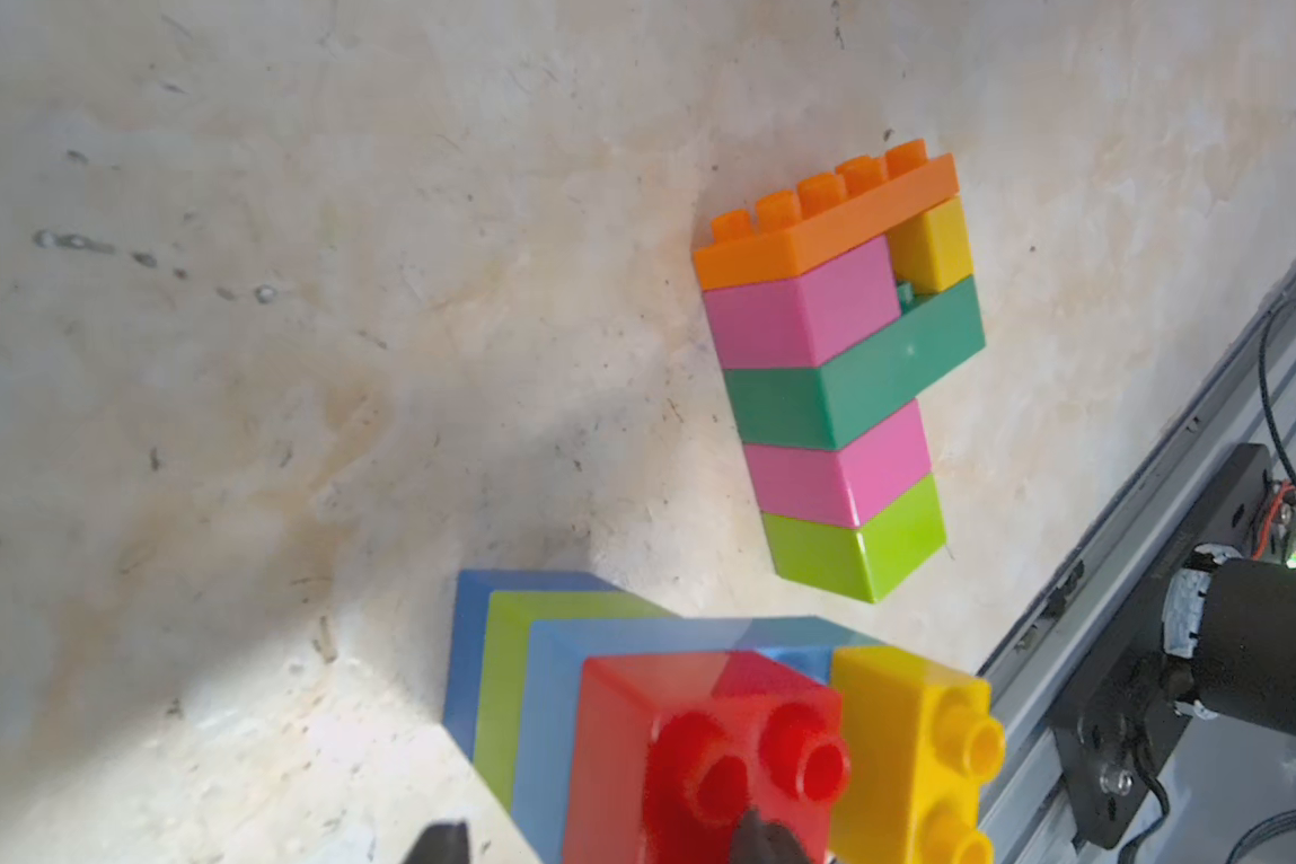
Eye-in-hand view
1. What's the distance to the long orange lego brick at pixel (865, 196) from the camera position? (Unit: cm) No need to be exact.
16
